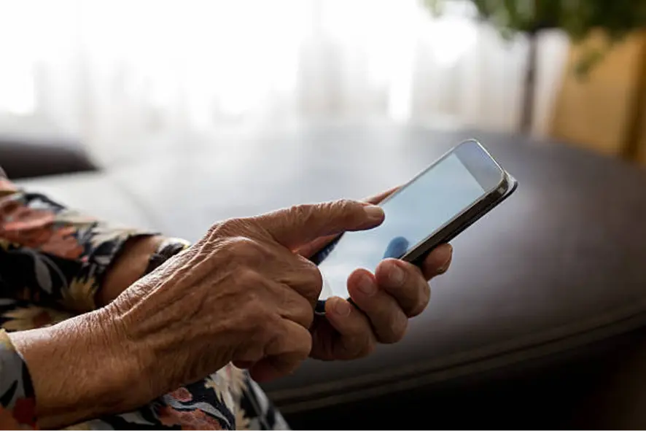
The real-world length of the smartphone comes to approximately 0.13 m.
